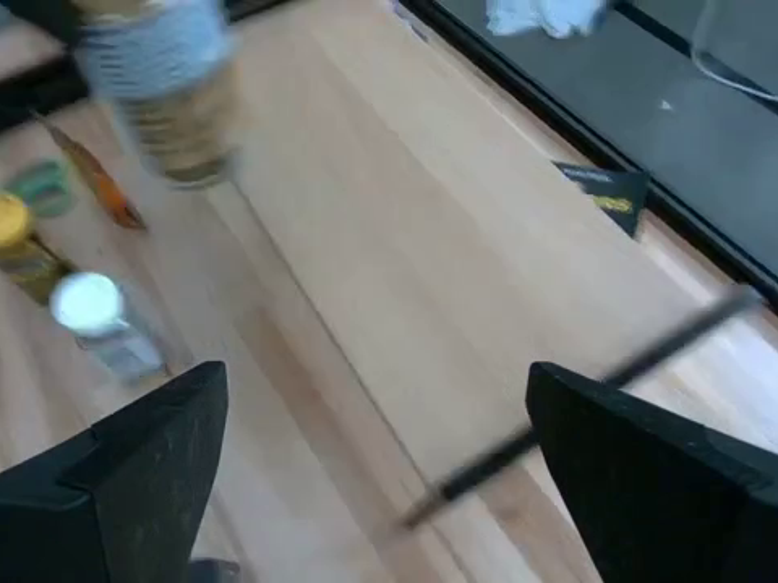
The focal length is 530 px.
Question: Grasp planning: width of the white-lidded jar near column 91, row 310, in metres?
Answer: Somewhere near 0.043 metres.

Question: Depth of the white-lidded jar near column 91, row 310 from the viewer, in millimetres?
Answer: I'd estimate 362 millimetres.

